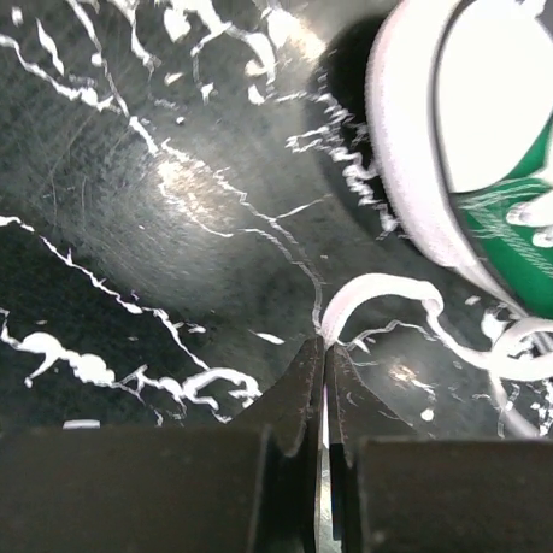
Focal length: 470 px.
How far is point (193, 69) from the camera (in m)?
0.145
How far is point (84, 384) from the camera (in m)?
0.148
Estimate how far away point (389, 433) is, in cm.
7.9
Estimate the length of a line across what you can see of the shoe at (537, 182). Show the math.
Physical span ≈ 13.6 cm
Opposite edges: (519, 380), (551, 40)
Span in pixels = √((551 - 519)² + (380 - 40)²) = 342 px
